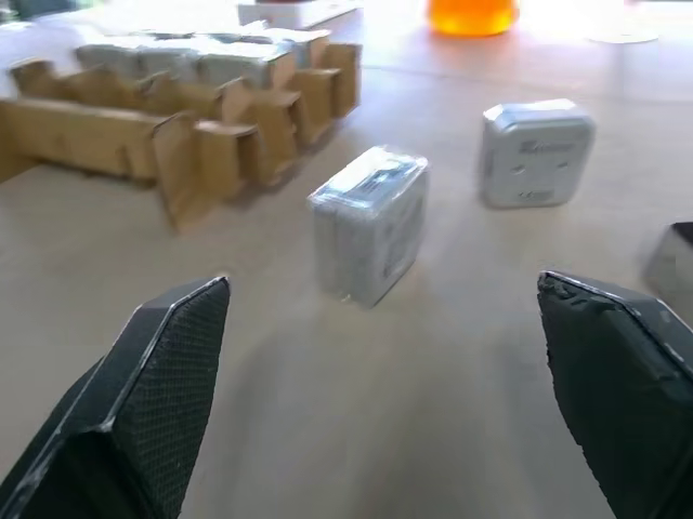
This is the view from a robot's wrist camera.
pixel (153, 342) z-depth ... 0.07 meters.
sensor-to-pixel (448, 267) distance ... 0.17 meters.
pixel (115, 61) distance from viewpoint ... 0.27 meters.
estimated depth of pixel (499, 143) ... 0.18 meters.
